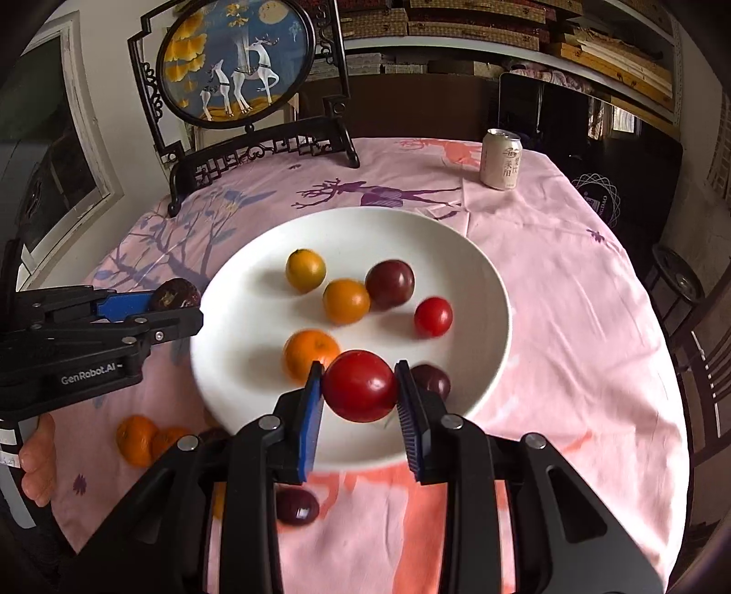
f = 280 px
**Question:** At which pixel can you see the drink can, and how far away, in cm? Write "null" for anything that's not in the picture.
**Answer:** [501, 160], 34.4 cm

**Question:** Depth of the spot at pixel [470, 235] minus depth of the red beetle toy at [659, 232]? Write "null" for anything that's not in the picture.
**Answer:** null

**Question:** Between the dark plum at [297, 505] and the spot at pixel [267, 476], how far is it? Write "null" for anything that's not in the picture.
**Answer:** 10.0 cm.

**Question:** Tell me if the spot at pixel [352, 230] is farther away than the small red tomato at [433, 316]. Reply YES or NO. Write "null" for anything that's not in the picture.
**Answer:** YES.

